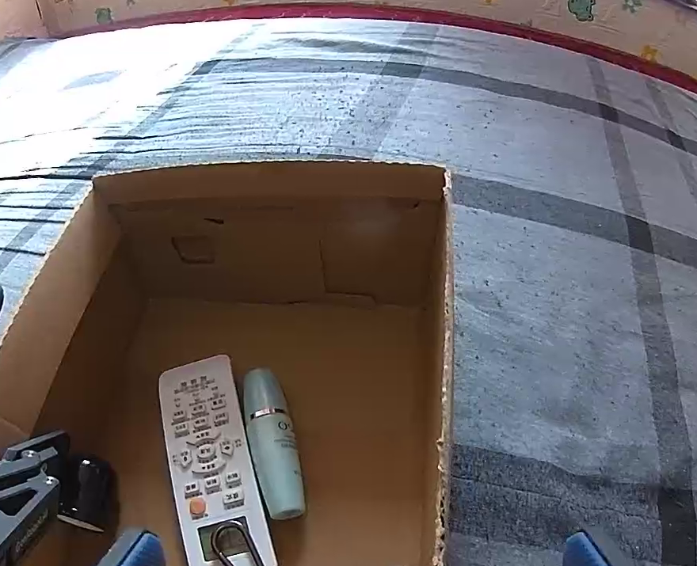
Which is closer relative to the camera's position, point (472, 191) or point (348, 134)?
point (472, 191)

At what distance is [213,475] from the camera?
0.783ft

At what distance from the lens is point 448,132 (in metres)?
0.544

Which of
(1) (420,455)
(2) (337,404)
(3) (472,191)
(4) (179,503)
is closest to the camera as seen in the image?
(4) (179,503)

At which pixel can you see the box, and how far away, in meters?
(443, 397), 0.169 meters

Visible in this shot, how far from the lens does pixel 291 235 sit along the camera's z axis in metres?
0.295

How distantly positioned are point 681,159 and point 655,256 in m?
0.274

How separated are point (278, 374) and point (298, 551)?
11.3cm

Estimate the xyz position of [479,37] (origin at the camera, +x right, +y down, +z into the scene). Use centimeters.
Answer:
(22.2, -45.3, 77.8)

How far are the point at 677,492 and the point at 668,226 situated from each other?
310mm

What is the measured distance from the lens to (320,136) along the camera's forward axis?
532mm

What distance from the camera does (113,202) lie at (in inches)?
11.20

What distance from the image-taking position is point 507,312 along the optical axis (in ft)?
1.133

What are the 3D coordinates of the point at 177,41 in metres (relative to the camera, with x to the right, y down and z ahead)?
(-0.326, -0.485, 0.828)

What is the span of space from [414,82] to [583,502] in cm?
57.6

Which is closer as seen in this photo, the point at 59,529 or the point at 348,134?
the point at 59,529

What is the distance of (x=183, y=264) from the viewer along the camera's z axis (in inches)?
12.77

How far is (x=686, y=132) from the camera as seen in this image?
0.617 metres
